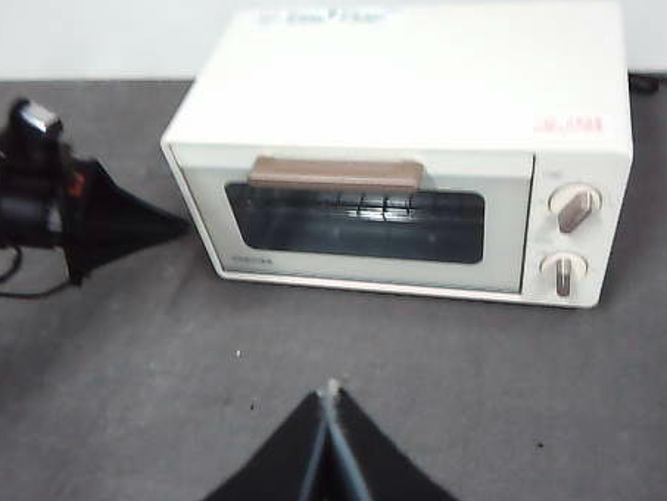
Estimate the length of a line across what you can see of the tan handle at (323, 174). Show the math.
True size ≈ 13.1 cm
Edge pixels: (251, 172), (422, 177)
Size in pixels = sqrt((422 - 251)^2 + (177 - 172)^2) = 171 px
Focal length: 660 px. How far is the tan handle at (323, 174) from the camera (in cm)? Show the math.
Depth = focal length * true size / size in pixels = 660 * 13.1 / 171 = 50.6 cm
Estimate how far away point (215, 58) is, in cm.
60.0
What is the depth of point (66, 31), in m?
0.950
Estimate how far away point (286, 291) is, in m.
0.677
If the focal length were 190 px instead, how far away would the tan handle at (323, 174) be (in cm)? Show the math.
Depth = focal length * true size / size in pixels = 190 * 13.1 / 171 = 14.6 cm
